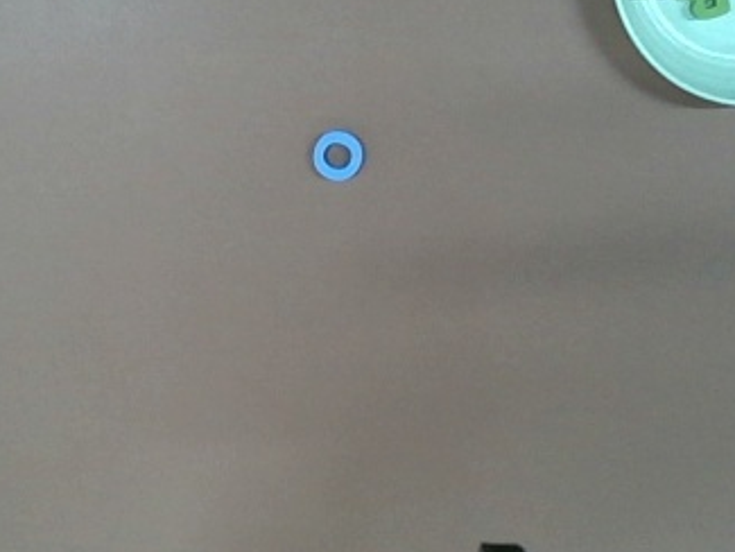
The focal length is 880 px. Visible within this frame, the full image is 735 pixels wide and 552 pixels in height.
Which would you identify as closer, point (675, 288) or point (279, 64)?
point (279, 64)

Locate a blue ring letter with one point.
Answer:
[338, 157]

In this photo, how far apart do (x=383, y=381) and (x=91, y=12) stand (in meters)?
0.320

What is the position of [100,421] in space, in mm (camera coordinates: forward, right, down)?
(625, -195, 106)

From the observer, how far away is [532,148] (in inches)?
23.34

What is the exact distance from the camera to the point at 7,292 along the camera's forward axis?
0.593 meters

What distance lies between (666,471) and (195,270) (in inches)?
14.65

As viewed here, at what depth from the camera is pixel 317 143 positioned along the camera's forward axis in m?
0.580

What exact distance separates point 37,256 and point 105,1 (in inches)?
7.07

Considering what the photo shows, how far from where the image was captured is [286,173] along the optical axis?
0.585 meters

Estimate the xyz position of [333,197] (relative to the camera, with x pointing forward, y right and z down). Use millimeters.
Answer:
(592, -24, -53)

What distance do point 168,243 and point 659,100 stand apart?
0.339 metres

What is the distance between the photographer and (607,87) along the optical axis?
58.5 centimetres

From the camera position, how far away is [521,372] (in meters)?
0.637

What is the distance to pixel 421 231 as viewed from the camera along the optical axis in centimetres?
60.3

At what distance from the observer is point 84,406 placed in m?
0.621

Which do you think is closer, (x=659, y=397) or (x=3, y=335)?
(x=3, y=335)

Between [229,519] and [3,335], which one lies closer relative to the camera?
[3,335]
